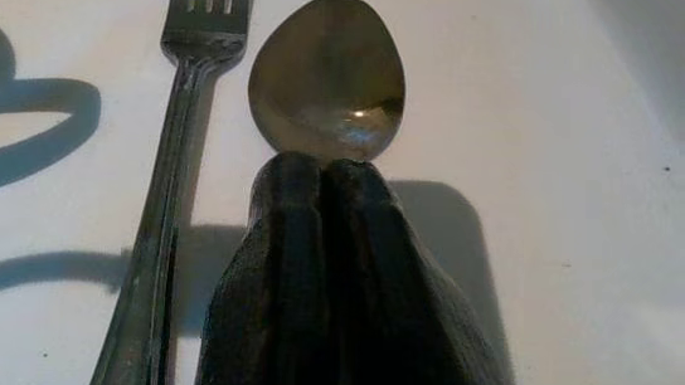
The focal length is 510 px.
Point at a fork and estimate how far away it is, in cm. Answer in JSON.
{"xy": [186, 96], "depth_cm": 13.2}
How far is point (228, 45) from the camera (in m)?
0.142
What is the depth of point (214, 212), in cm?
11.1
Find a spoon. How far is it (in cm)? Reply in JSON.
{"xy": [329, 76], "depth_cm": 13.4}
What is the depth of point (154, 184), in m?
0.110
